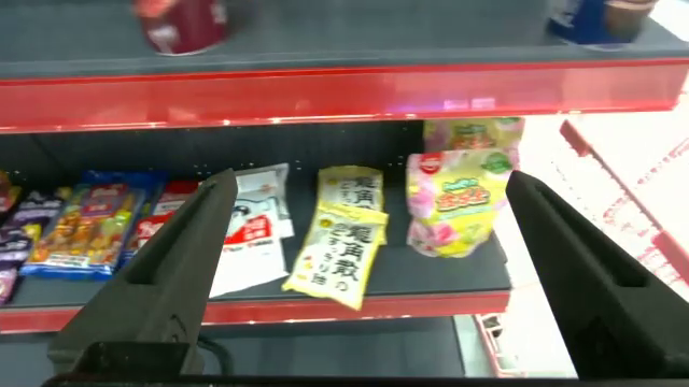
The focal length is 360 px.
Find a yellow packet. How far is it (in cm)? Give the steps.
Position in the image: (339, 230)
Edges: (304, 242), (372, 263)
Size in the image = sqrt((372 - 304)**2 + (263 - 242)**2) = 71 px
Actual size ~ 12.3 cm
Distance from the camera = focal length * actual size / size in the image = 360 * 12.3 / 71 = 62.4 cm
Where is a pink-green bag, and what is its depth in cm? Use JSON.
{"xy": [458, 199], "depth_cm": 54.0}
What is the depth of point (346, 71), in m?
0.264
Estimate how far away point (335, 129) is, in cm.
69.0
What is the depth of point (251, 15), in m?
0.314
